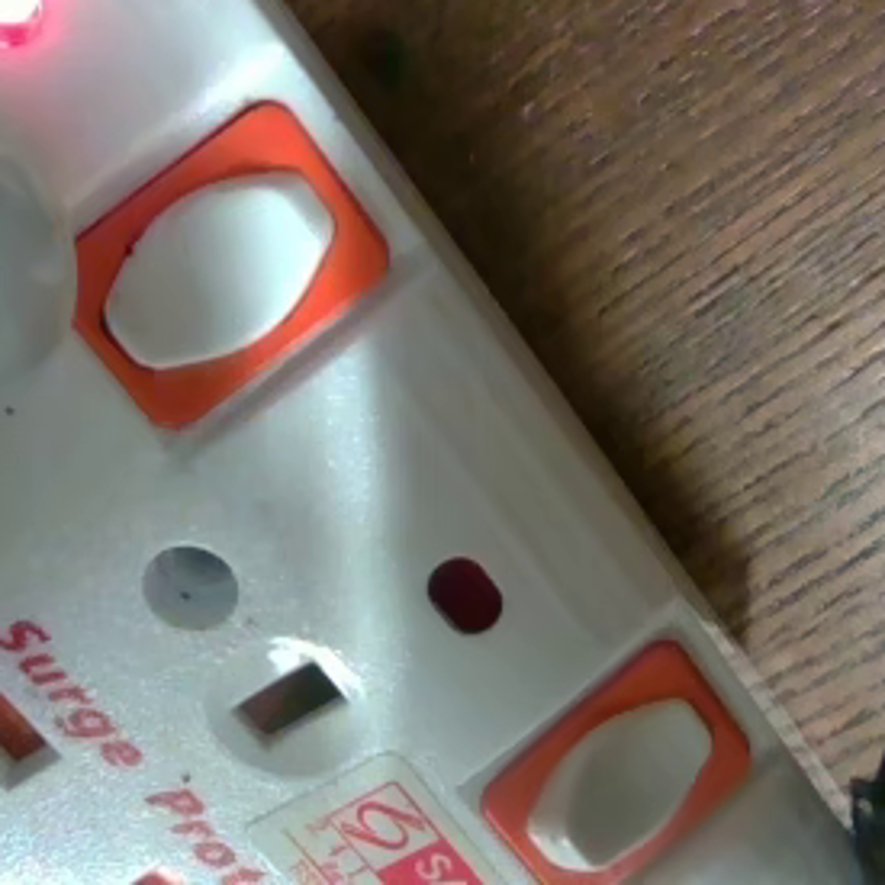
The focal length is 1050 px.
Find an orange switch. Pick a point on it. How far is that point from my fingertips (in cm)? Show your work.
Where the fingertips would meet: pixel (374, 763), depth ≈ 9.5 cm
Orange switch: pixel (638, 757), depth ≈ 8.7 cm
Ahead = object depth − fingertip depth = 8.7 − 9.5 = -0.8 cm
Right of the fingertips ≈ 2.2 cm
Down from the fingertips ≈ -0.3 cm
Total distance = √(ahead² + right² + down²) = √((-0.8)² + 2.2² + (-0.3)²) = 2.4 cm
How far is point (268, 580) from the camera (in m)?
0.08
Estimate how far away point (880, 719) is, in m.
0.11
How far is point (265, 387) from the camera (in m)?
0.08
